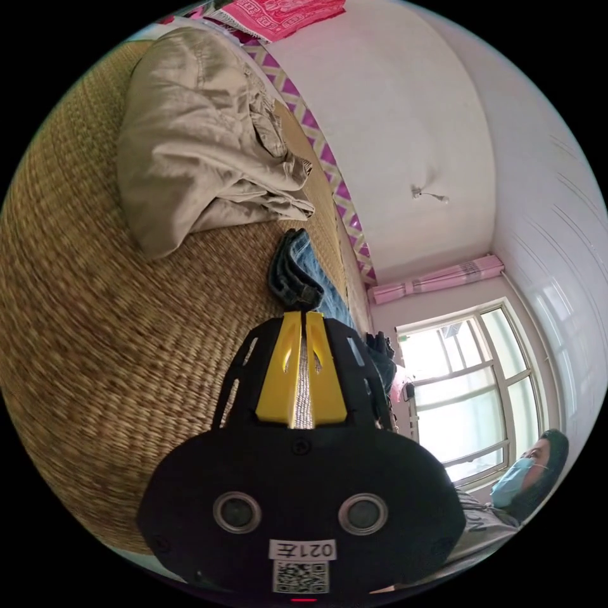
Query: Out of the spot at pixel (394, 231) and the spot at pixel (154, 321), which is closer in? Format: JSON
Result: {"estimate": "spot at pixel (154, 321)"}
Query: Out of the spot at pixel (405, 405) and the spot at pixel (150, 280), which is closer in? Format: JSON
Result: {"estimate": "spot at pixel (150, 280)"}
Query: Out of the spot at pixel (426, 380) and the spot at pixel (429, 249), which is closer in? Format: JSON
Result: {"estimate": "spot at pixel (426, 380)"}
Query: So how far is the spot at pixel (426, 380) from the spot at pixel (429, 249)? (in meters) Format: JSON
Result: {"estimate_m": 1.96}
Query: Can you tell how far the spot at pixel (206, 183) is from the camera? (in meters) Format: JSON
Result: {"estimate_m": 0.09}
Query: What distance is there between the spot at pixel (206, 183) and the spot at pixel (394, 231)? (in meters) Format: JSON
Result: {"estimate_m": 2.71}
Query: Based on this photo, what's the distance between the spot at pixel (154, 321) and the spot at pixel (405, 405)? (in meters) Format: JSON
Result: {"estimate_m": 2.46}
